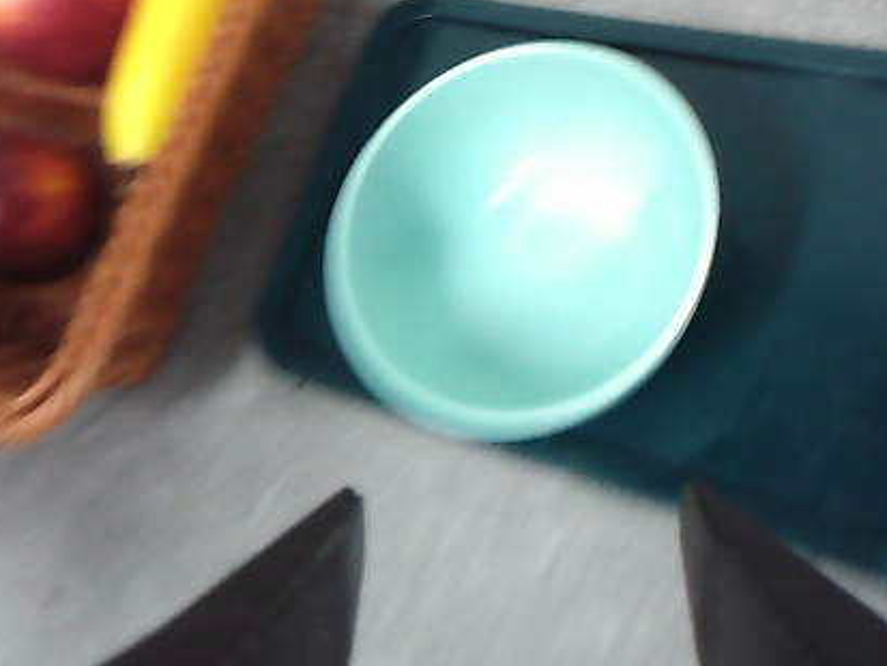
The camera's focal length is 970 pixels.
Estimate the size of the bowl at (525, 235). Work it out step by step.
Actual size ≈ 12.6 cm
Edges: (429, 425), (616, 52)
Apparent size = √((616 - 429)² + (425 - 52)²) = 417 px
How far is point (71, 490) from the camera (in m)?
0.380
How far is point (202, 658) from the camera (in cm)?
8.2
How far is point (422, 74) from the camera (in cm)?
38.6
